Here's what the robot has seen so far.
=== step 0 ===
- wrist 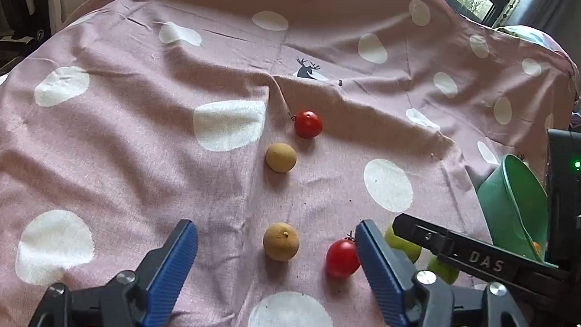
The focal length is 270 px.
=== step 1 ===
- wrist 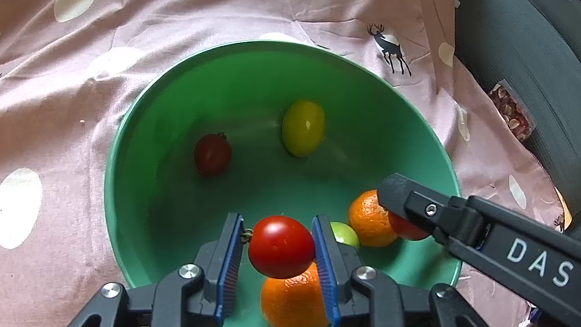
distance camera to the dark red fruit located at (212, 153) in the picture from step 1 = 18 centimetres
